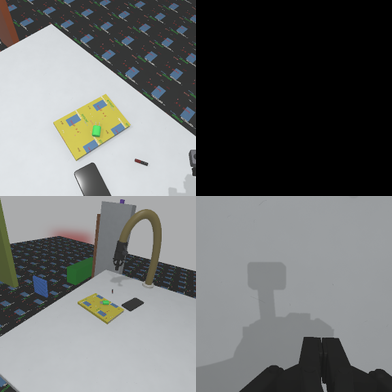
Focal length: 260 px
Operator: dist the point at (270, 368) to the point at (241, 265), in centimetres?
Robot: 16.4 centimetres
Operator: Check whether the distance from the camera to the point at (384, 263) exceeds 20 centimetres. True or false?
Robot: True
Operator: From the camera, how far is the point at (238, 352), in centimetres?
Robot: 28.1 centimetres
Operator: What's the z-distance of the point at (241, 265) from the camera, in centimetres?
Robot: 25.7 centimetres
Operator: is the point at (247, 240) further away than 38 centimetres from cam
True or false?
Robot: False
